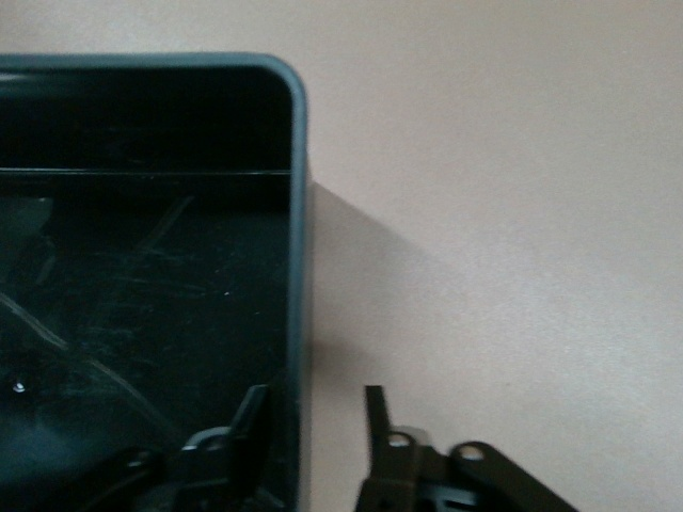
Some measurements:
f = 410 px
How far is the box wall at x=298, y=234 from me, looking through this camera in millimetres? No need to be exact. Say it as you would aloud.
One hundred eight millimetres.
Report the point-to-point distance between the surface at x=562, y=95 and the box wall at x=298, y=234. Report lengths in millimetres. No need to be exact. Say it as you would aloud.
One hundred seventy-two millimetres.
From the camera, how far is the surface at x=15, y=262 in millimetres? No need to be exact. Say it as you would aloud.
Two hundred eleven millimetres.
